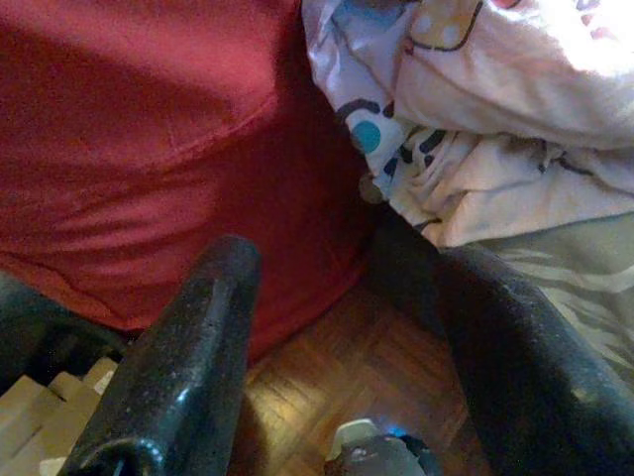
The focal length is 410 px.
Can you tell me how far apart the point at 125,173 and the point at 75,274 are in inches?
4.35

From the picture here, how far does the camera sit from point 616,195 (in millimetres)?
292

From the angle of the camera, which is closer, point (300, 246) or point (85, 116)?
point (85, 116)

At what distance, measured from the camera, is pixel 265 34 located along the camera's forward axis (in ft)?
0.945

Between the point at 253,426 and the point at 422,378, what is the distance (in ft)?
0.923

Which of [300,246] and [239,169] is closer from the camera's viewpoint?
[239,169]

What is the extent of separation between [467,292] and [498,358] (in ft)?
0.058

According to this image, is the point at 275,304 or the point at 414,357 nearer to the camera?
the point at 275,304

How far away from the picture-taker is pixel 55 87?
0.182 meters

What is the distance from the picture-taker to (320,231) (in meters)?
0.552

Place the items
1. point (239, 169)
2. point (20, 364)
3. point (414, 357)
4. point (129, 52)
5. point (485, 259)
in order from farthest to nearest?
point (414, 357), point (20, 364), point (239, 169), point (129, 52), point (485, 259)

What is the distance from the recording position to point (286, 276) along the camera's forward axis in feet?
1.811

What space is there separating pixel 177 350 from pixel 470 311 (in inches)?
2.37

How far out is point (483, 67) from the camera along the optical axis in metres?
0.250

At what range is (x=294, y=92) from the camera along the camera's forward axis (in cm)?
35.6

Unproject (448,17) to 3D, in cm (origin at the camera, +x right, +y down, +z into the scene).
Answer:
(8.7, -14.6, 26.6)

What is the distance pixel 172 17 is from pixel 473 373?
0.213 m

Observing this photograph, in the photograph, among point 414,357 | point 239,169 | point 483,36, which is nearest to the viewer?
point 483,36

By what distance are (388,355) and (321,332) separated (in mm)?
119

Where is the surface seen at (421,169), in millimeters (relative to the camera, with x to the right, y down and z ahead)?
(93, -60, 357)

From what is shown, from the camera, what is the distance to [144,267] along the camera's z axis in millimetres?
348

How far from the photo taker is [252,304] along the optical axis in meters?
0.089

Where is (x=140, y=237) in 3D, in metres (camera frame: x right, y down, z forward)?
(-0.140, 0.001, 0.319)
